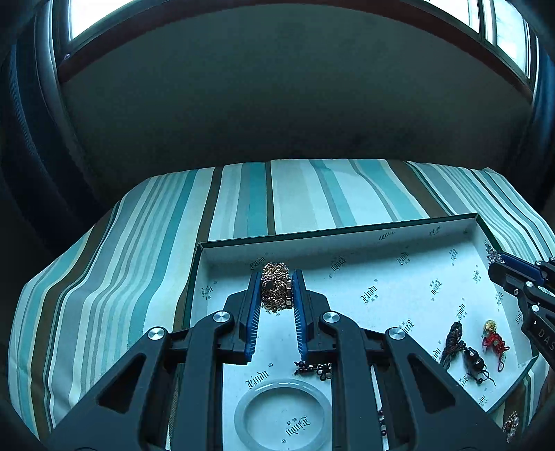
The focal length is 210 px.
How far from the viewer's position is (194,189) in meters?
0.322

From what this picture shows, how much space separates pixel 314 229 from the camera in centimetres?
23.1

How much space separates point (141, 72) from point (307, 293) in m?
0.614

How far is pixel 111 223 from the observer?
293 millimetres

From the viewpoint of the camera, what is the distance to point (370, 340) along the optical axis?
68 mm

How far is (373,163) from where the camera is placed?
347 millimetres

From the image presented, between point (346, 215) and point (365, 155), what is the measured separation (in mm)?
456

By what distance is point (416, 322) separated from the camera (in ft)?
0.477

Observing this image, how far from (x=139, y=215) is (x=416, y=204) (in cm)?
42.6

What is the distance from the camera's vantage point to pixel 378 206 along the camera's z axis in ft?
0.822

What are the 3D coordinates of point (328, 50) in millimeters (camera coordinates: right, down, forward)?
(124, -420, 376)

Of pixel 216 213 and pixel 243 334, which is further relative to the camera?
pixel 216 213

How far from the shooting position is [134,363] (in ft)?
0.159

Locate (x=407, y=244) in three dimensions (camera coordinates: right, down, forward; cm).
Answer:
(13.9, 2.1, 19.8)

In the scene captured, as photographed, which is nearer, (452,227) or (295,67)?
(452,227)

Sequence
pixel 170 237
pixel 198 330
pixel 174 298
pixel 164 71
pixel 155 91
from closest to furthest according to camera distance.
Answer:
pixel 198 330, pixel 174 298, pixel 170 237, pixel 164 71, pixel 155 91

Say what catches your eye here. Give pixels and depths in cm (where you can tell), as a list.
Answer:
- open box (347, 231): 18.4 cm
- dark knotted pendant (468, 352)
- bunched gold chain (274, 286)
- white jade bangle (283, 415)

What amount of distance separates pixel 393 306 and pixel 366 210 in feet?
0.409
